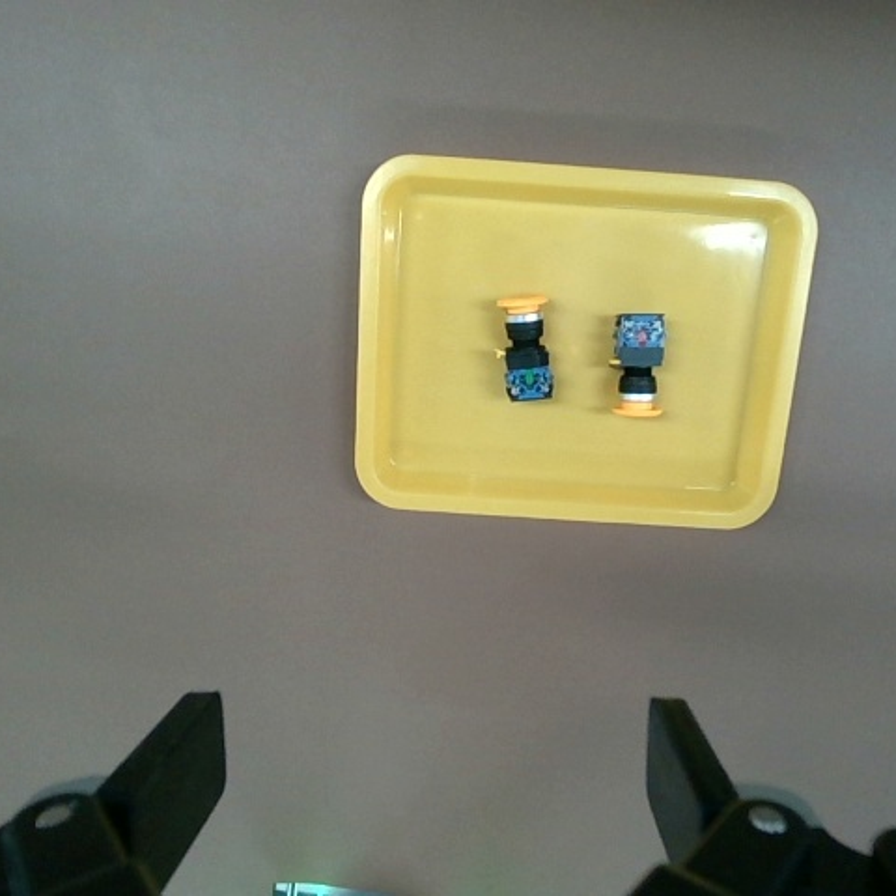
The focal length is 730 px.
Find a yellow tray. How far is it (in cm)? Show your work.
Location: (432, 374)
Endpoints: (359, 329), (797, 358)
Apparent size = √((797 - 359)² + (358 - 329)²) = 439 px
Actual size ≈ 33.5 cm
Depth = focal length × actual size / apparent size = 730 × 33.5 / 439 = 55.7 cm
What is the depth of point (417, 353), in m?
0.571
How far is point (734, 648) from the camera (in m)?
0.627
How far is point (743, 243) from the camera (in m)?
0.554
